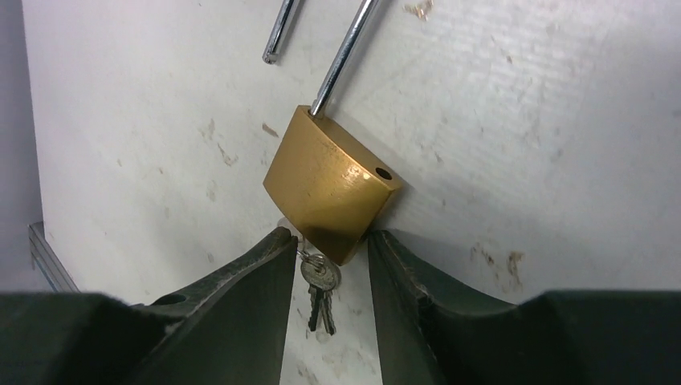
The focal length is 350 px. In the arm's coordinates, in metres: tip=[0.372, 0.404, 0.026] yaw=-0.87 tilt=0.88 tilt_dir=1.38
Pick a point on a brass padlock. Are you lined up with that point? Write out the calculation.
Brass padlock: at (332, 184)
Where the gripper would land if it went straight down: (330, 234)
Error right in the image ~ 0.003 m
Error up in the image ~ 0.022 m
Image right, in the arm's axes = (cos(yaw), sin(yaw)) = (cos(-0.87), sin(-0.87)) = (0.645, -0.764)
Image up, in the arm's axes = (-sin(yaw), cos(yaw)) = (0.764, 0.645)
Move = error right * image right + error up * image up = 0.003 * (0.645, -0.764) + 0.022 * (0.764, 0.645) = (0.019, 0.012) m
New position = tip + move = (0.372, 0.404) + (0.019, 0.012) = (0.391, 0.416) m
Length of the move = sqrt(0.019**2 + 0.012**2) = 0.022 m
Lined up (within 0.02 m)? 0.022 >= 0.02, so no
